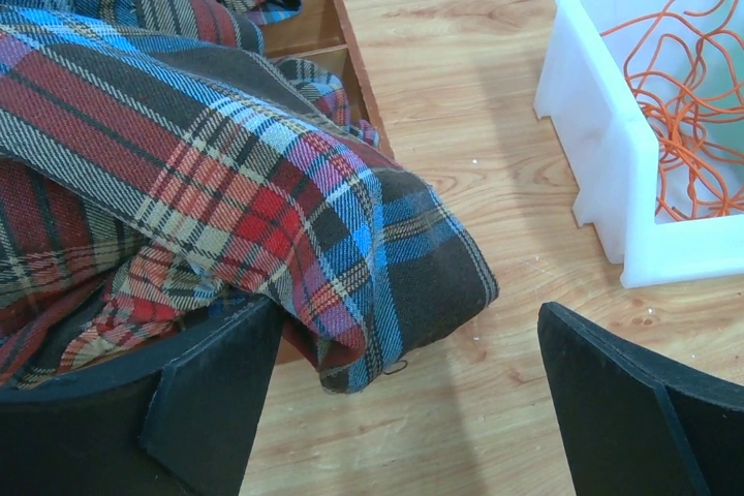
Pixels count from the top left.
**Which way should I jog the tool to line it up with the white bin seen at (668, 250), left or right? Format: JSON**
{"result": "right"}

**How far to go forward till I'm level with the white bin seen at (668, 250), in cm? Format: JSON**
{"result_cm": 5.2}

